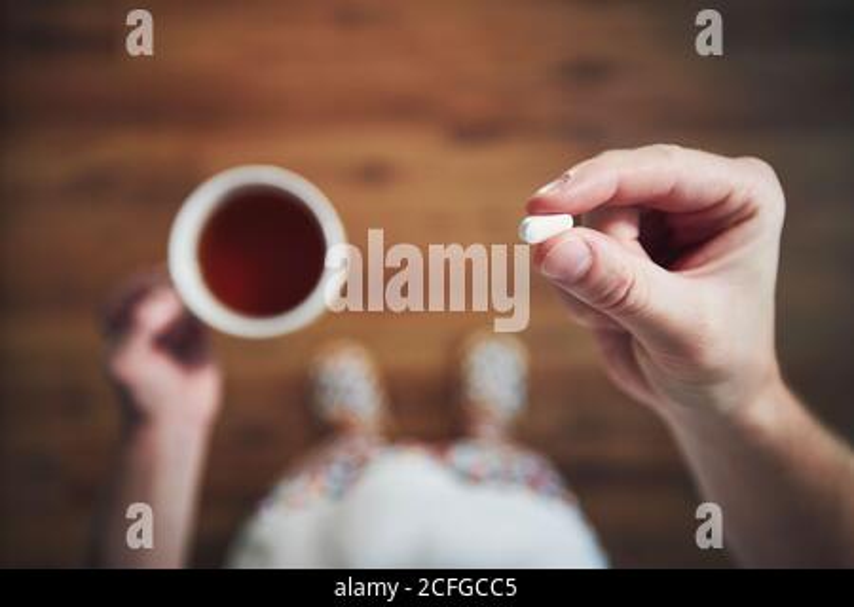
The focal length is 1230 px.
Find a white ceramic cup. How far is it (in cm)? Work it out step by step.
Position in the image: (190, 251)
Edge pixels: (217, 329), (278, 167)
Apparent size = sqrt((278 - 217)^2 + (329 - 167)^2) = 173 px
Real size ≈ 7.4 cm
Depth = focal length * real size / apparent size = 1230 * 7.4 / 173 = 52.6 cm
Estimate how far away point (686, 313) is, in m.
0.467
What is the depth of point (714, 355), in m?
0.489
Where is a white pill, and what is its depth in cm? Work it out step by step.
Position in the image: (543, 226)
Edge pixels: (519, 234), (572, 219)
Apparent size = sqrt((572 - 519)^2 + (234 - 219)^2) = 55 px
Real size ≈ 2.0 cm
Depth = focal length * real size / apparent size = 1230 * 2.0 / 55 = 44.7 cm
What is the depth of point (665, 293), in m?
0.458
